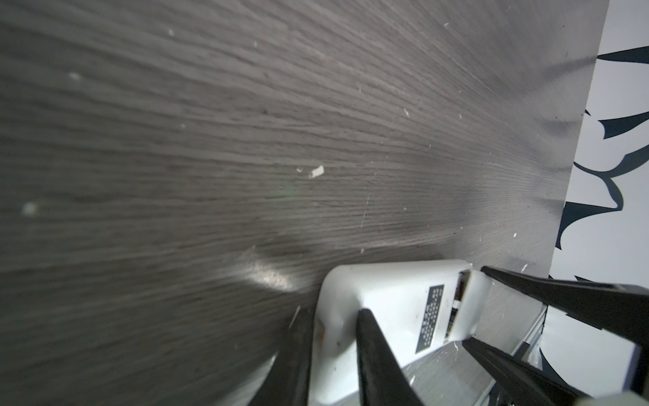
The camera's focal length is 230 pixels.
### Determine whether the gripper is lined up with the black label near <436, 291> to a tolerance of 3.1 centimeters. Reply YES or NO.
NO

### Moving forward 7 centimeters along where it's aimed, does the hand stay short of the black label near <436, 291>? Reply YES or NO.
NO

